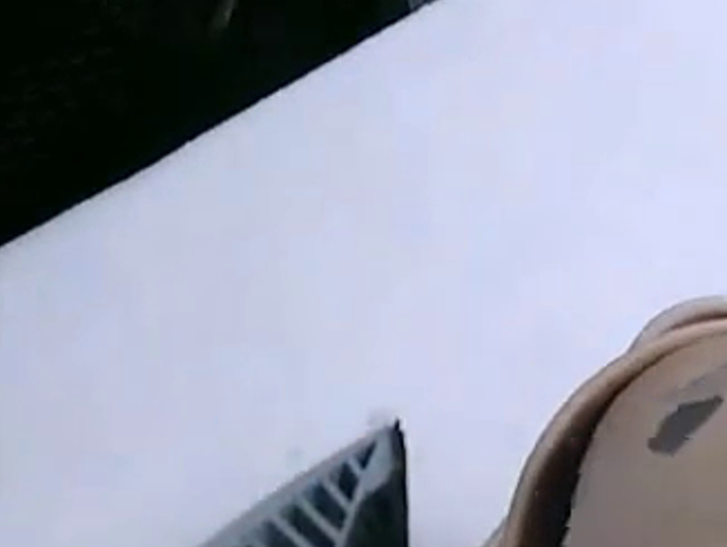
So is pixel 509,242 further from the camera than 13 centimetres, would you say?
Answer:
Yes.
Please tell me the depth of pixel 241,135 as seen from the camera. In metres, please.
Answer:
Approximately 0.353 metres.
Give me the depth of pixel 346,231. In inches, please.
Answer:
Approximately 13.1 inches.
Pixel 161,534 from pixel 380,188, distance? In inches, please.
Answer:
Approximately 5.0 inches.
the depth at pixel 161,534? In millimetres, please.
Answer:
Approximately 312 millimetres.
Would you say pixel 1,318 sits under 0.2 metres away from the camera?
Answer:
No.
